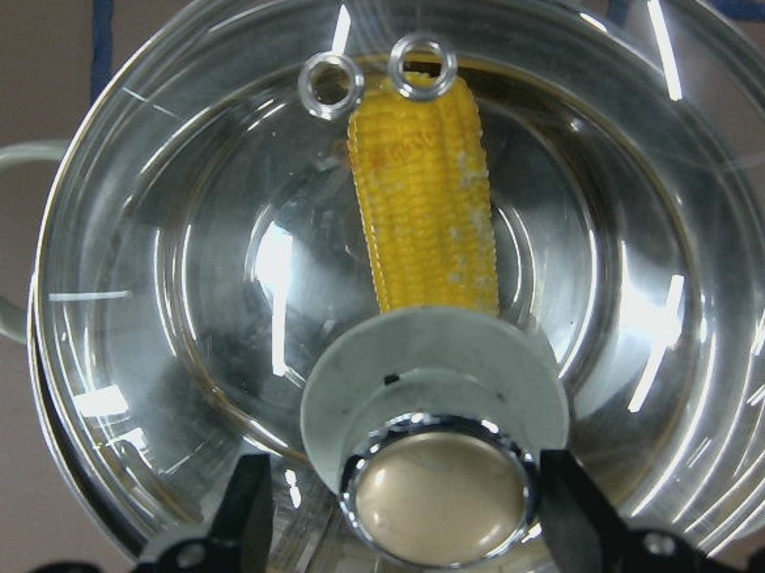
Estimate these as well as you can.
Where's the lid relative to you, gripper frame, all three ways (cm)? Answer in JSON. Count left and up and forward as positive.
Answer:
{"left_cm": 7.7, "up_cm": 4.6, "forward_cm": 10.9}
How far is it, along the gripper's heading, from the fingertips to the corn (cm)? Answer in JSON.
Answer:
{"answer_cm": 6.2}
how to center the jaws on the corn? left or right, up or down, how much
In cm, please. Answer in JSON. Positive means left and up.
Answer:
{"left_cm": -0.9, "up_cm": 8.7}
